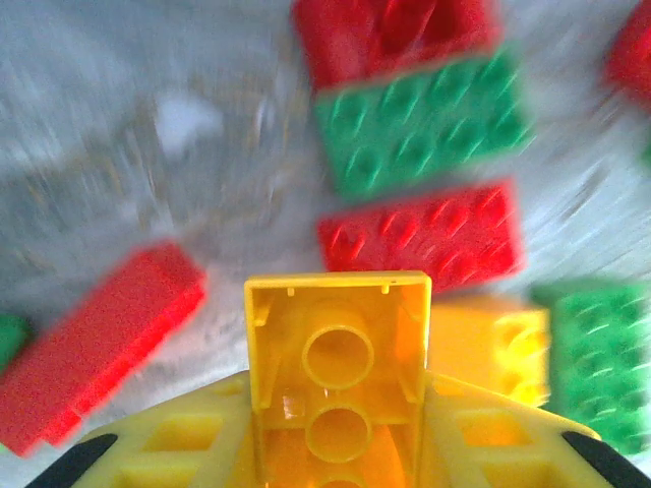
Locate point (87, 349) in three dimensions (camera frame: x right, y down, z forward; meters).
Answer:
(-0.065, 0.028, 0.105)

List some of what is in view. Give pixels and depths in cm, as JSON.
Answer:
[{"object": "red brick", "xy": [422, 234], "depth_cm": 12.3}, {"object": "yellow brick", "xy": [338, 325], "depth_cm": 7.2}]

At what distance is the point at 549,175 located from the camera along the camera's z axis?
0.148 metres

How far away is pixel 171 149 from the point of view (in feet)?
0.434

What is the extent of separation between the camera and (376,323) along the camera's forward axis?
8.1 centimetres

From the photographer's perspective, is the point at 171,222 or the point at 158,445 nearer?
the point at 158,445

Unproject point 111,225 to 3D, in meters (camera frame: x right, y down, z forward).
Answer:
(-0.073, -0.006, 0.133)

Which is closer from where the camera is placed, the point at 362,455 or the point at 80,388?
the point at 362,455

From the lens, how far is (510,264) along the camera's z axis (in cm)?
12.7

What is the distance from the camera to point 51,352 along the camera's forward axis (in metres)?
0.104

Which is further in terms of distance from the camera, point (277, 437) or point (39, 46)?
point (39, 46)

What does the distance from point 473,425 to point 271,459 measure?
0.041 meters

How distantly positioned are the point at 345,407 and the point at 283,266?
0.071m

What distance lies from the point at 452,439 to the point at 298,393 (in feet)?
0.102

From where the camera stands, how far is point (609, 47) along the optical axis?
145 millimetres

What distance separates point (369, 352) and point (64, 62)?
131 millimetres

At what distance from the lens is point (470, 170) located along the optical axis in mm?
144

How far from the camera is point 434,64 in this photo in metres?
0.118
